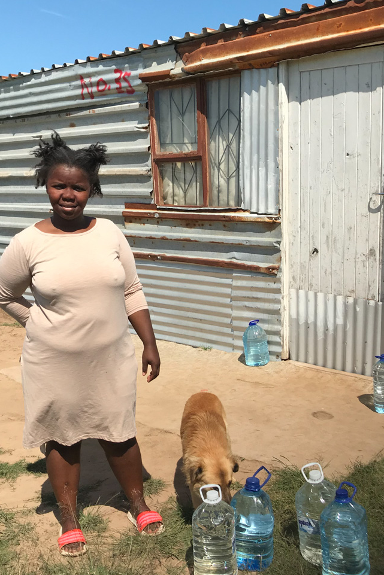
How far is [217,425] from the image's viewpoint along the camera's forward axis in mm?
3474

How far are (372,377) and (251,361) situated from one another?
57.9 inches

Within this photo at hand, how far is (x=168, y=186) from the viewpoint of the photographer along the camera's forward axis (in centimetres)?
715

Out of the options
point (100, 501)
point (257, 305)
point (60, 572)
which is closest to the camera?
point (60, 572)

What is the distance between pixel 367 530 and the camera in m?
3.06

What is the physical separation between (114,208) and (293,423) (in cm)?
403

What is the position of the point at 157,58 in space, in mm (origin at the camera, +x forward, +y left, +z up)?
(6752, 403, 2663)

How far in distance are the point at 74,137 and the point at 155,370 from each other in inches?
215

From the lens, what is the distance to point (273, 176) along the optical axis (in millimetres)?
6038

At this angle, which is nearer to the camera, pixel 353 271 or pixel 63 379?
pixel 63 379

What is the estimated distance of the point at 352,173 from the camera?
5461 millimetres

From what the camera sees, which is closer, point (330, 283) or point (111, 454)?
point (111, 454)

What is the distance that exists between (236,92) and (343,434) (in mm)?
3713

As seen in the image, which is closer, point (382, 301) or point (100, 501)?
point (100, 501)

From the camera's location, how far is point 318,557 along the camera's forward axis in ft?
9.60

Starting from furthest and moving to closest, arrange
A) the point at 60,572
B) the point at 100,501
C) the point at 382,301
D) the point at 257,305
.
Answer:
1. the point at 257,305
2. the point at 382,301
3. the point at 100,501
4. the point at 60,572

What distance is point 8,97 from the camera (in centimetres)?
880

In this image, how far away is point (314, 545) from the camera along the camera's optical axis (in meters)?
2.95

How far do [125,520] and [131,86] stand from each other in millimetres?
5275

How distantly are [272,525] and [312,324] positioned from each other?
3.29m

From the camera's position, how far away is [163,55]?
6681 millimetres

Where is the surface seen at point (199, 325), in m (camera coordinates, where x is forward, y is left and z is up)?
(7.06, -0.09, -0.45)

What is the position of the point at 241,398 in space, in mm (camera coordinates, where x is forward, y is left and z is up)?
(5441, -456, -1020)
